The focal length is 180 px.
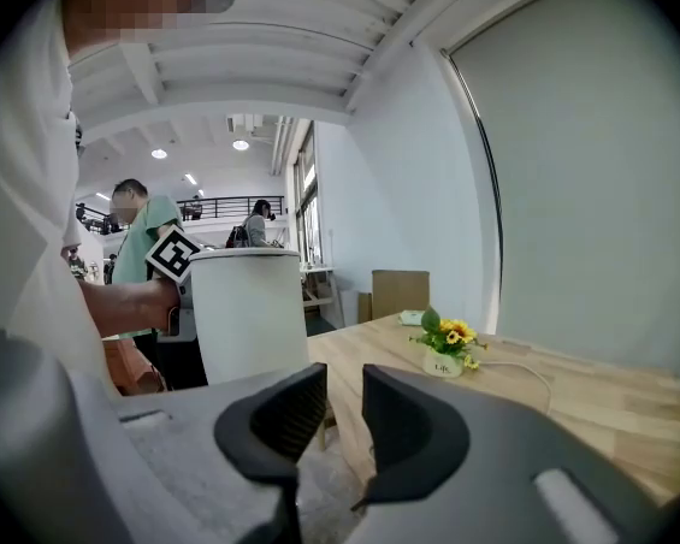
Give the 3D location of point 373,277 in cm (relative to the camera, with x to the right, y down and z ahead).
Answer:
(30.4, 4.9, 162.1)

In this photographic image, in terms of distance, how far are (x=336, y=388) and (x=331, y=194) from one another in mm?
2463

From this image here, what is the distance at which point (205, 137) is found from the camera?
195.71 inches

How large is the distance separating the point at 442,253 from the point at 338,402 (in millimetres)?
928

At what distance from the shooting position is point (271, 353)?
0.557 ft

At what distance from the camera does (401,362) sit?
58.0 centimetres

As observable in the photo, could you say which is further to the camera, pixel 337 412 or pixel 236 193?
pixel 236 193

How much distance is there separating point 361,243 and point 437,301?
101.0 cm

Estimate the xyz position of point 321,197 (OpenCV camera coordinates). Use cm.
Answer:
(-30.1, -122.1, 287.2)

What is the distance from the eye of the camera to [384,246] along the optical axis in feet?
4.884

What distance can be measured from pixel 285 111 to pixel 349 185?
3.526 feet

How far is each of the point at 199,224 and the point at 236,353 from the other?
25.637 feet

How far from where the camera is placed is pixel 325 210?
276.5cm

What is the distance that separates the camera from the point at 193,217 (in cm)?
574.7

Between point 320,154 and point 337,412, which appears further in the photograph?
point 320,154

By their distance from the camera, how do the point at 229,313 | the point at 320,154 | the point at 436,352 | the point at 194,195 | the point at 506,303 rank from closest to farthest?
the point at 229,313
the point at 436,352
the point at 506,303
the point at 320,154
the point at 194,195

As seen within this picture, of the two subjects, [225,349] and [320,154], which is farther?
[320,154]

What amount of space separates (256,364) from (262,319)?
0.048 metres

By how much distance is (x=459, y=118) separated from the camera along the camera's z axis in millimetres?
692

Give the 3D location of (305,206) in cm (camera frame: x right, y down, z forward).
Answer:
(-104.7, -196.0, 522.0)

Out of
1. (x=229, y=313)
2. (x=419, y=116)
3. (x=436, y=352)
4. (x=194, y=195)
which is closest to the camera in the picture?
(x=229, y=313)

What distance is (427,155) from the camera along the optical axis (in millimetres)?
950

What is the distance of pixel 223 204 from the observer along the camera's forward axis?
20.016 ft
